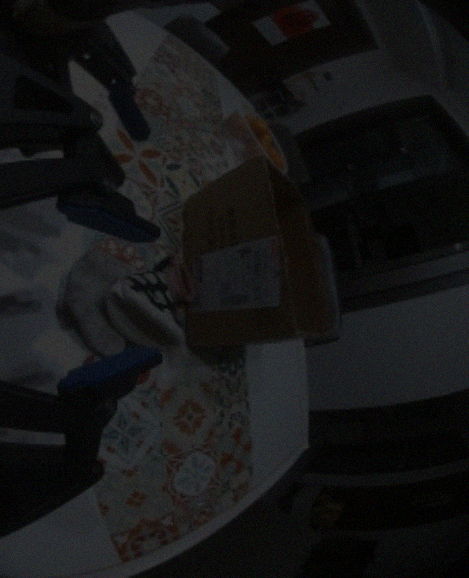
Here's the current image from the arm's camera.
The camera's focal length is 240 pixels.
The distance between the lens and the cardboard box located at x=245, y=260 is 26.1 centimetres.
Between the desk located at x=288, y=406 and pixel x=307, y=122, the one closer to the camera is the desk located at x=288, y=406.
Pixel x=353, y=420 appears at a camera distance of 276.4 centimetres.
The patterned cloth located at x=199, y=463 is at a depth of 26.1 centimetres.
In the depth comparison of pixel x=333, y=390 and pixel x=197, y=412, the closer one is pixel x=197, y=412.
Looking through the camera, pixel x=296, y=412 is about 52.6 centimetres away.
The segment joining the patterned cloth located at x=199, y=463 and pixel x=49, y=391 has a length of 22.3 centimetres.
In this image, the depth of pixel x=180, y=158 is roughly 37.4 centimetres.
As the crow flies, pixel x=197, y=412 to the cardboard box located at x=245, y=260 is 20.8 centimetres.
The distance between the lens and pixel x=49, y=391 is 14.8 centimetres.
